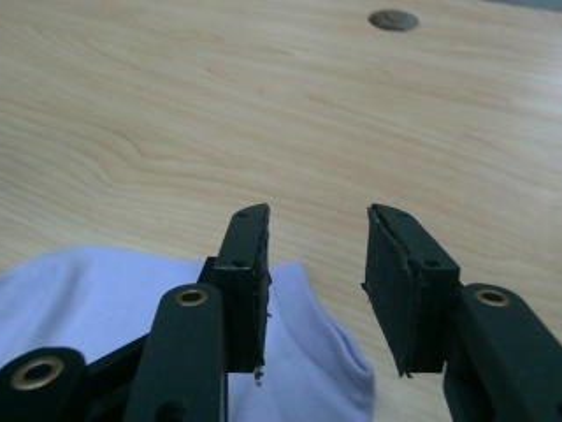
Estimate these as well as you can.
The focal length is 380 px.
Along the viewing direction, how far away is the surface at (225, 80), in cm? 30.0 cm
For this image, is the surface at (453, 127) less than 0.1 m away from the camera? No
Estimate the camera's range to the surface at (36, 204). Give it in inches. 8.6 in
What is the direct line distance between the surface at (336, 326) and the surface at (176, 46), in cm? 28.7 cm
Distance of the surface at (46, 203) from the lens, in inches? 8.7 in
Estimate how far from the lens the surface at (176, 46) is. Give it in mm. 336 mm
